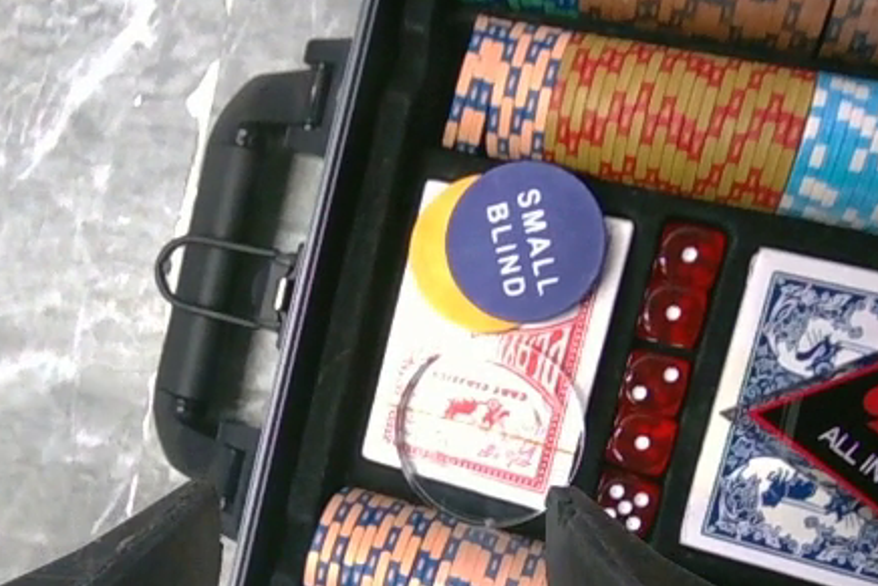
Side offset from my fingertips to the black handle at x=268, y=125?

4.2 cm to the left.

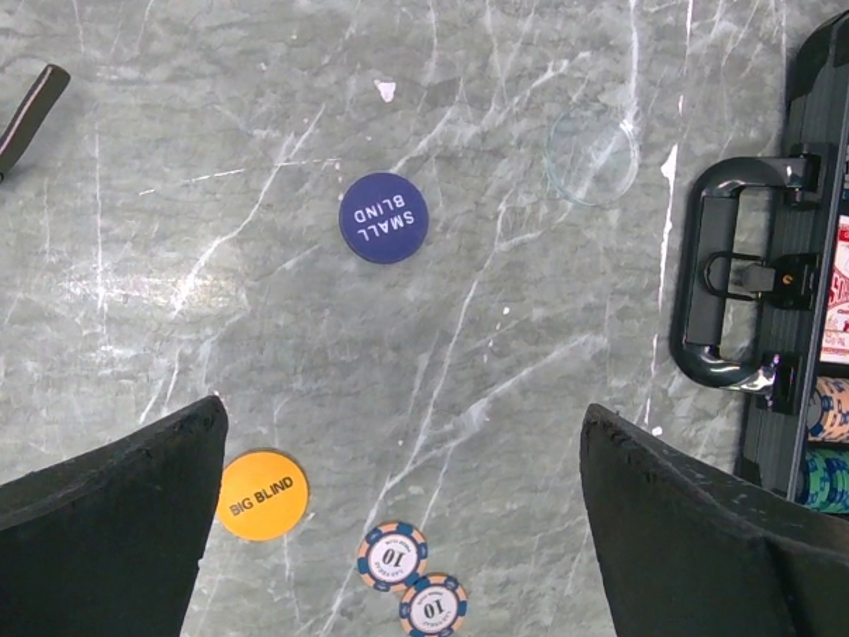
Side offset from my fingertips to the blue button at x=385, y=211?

1.8 cm to the left.

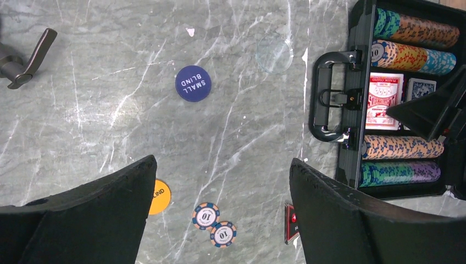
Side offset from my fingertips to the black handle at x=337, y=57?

16.0 cm to the right.

